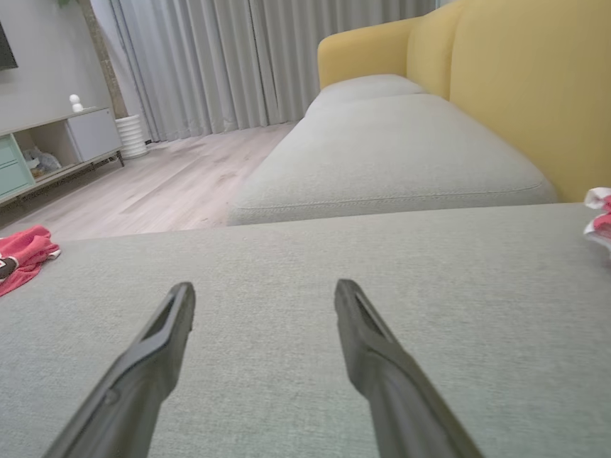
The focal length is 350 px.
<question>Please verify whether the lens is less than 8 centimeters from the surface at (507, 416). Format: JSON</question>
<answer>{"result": false}</answer>
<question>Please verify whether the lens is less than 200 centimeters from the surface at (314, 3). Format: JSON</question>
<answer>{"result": false}</answer>
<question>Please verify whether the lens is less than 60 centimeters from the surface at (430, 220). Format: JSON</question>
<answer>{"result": true}</answer>
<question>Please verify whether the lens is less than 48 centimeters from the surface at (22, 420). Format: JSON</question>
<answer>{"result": true}</answer>
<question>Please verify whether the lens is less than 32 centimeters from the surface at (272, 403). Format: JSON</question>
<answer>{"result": true}</answer>
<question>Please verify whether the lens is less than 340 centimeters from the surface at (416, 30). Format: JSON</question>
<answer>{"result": true}</answer>
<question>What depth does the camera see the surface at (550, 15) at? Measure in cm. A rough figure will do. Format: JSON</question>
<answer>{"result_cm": 71}</answer>
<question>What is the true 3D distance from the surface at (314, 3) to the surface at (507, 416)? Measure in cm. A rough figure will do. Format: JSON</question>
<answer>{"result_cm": 374}</answer>
